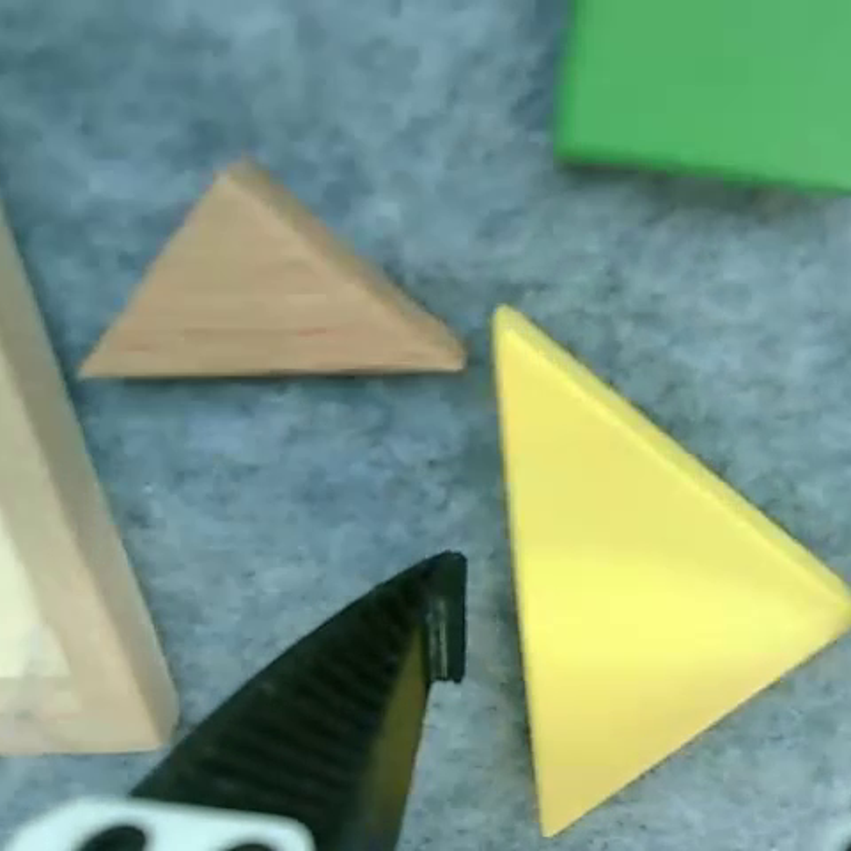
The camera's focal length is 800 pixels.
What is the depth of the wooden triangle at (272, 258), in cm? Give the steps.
True span ≈ 2.3 cm
Edge pixels: (272, 181), (272, 374)
Span in the image = 374 - 181 = 193 px
Distance = focal length * true span / span in the image = 800 * 2.3 / 193 = 9.5 cm
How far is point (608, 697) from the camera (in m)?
0.113
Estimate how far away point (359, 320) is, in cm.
9.6
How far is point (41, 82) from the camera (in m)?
0.092
